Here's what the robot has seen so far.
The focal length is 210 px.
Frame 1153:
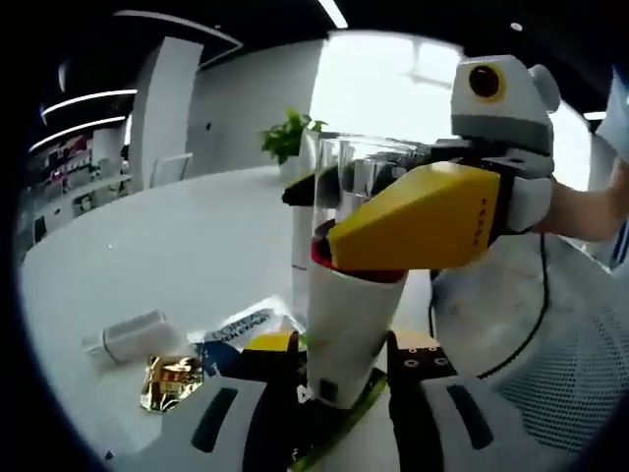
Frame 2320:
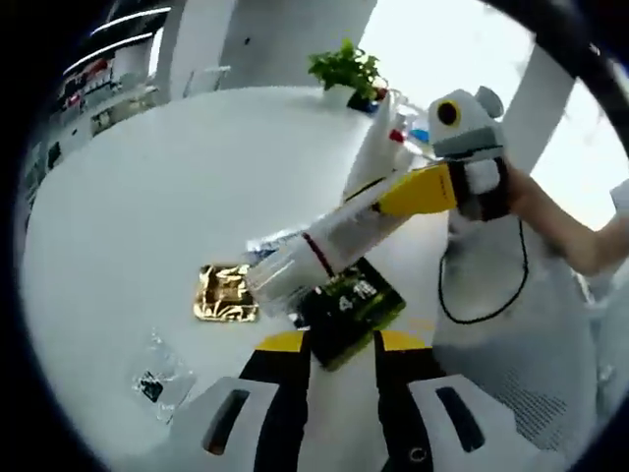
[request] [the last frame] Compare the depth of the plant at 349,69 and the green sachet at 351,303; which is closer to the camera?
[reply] The green sachet.
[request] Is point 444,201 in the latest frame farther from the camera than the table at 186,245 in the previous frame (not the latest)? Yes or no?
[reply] No.
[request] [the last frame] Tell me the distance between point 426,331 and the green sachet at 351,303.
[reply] About 9.8 centimetres.
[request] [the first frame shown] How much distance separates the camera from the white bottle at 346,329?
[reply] About 7.7 centimetres.
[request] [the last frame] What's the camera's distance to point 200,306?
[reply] About 15.6 centimetres.
